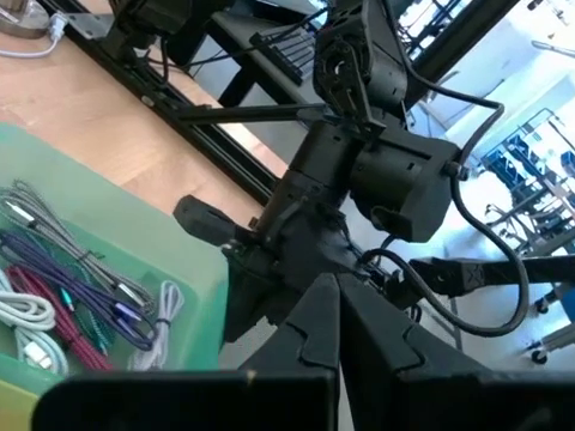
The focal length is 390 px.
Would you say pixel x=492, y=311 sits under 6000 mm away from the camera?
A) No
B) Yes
B)

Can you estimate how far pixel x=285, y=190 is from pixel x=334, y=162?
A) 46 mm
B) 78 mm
A)

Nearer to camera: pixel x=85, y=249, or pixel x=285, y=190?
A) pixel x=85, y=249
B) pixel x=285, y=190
B)

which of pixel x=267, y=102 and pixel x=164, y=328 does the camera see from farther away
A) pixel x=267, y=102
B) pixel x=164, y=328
A)

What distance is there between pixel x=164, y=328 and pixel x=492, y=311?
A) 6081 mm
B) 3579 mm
B)

